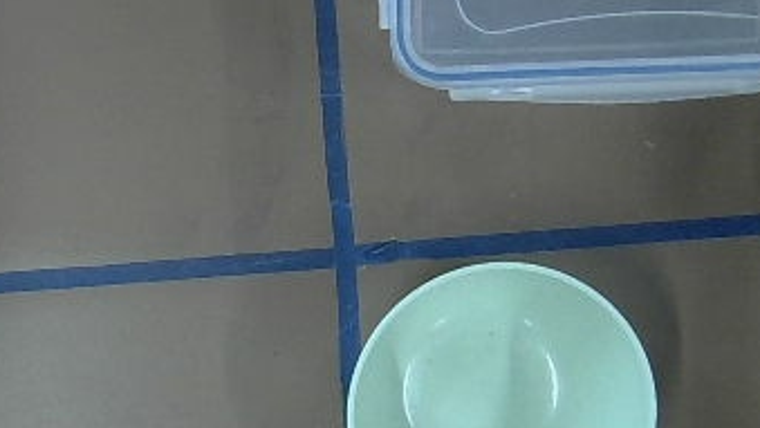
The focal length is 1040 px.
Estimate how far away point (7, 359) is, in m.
0.502
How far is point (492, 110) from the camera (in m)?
0.489
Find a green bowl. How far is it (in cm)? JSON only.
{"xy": [503, 408], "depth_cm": 49.8}
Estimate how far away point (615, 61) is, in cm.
41.4
